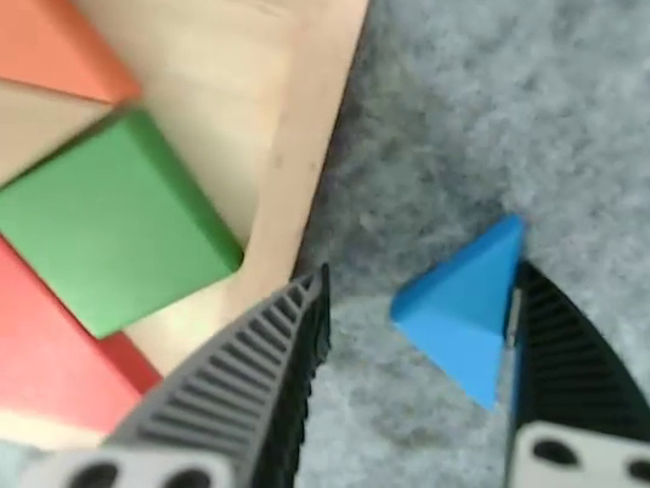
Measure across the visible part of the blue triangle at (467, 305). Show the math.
True size ≈ 2.3 cm
Endpoints: (397, 294), (507, 312)
Apparent size = sqrt((507 - 397)^2 + (312 - 294)^2) = 111 px
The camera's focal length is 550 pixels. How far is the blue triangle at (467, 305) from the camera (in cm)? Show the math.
Distance = focal length * true size / apparent size = 550 * 2.3 / 111 = 11.4 cm
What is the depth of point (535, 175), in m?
0.108
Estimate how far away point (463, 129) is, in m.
0.104
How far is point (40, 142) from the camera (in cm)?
9.5
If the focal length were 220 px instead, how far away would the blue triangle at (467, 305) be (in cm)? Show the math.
Distance = focal length * true size / apparent size = 220 * 2.3 / 111 = 4.6 cm
